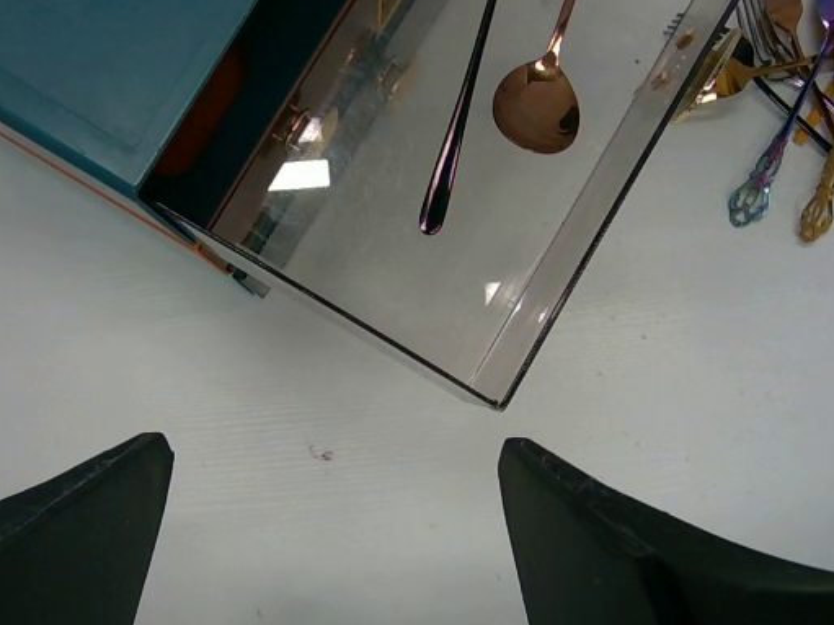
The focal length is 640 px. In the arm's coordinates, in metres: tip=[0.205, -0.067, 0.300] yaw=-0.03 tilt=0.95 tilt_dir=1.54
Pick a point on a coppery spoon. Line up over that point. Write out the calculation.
Coppery spoon: at (536, 100)
Where the gripper would land: (347, 430)
Offset right in the picture ≈ 0.081 m
Offset up in the picture ≈ 0.142 m
Picture right, in the arm's axes = (cos(yaw), sin(yaw)) = (cos(-0.03), sin(-0.03)) = (1.000, -0.030)
Picture up, in the arm's axes = (-sin(yaw), cos(yaw)) = (0.030, 1.000)
Move = offset right × picture right + offset up × picture up = 0.081 × (1.000, -0.030) + 0.142 × (0.030, 1.000) = (0.085, 0.140) m
Goal = tip + move = (0.205, -0.067) + (0.085, 0.140) = (0.290, 0.073) m
Distance to move = √(0.085² + 0.140²) = 0.164 m
Already lined up (within 0.02 m)? 0.164 ≥ 0.02, so no
